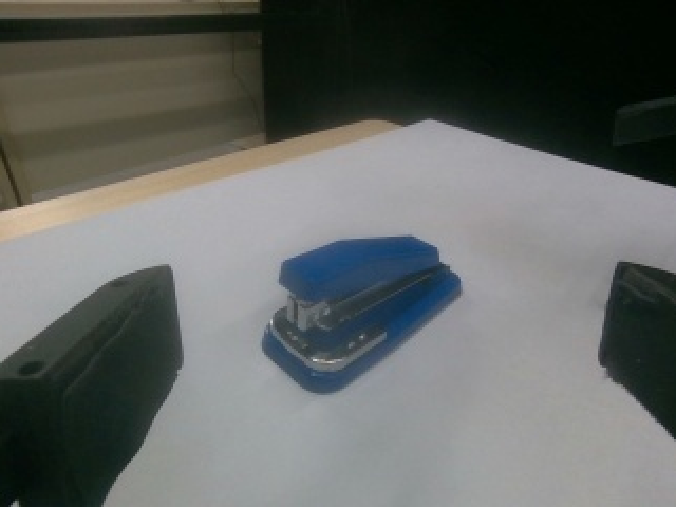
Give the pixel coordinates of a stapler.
<362, 311>
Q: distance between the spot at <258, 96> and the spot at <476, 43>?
About 1114 millimetres.
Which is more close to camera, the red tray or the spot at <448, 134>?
No red tray in view, so I can't say.
